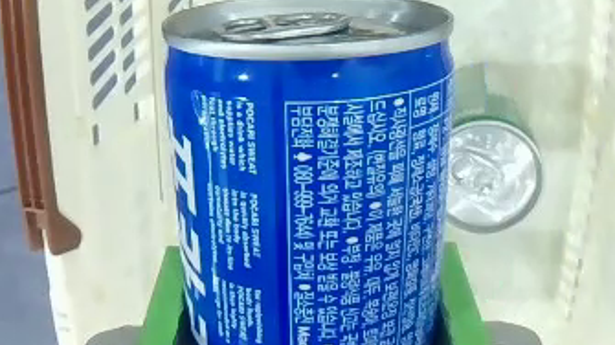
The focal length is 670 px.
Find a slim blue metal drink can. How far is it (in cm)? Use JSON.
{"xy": [311, 101], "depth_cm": 9.7}
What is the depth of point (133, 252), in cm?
32.7
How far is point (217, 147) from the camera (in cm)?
10.3
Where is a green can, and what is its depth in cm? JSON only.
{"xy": [494, 156], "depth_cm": 27.0}
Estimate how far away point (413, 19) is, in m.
0.108
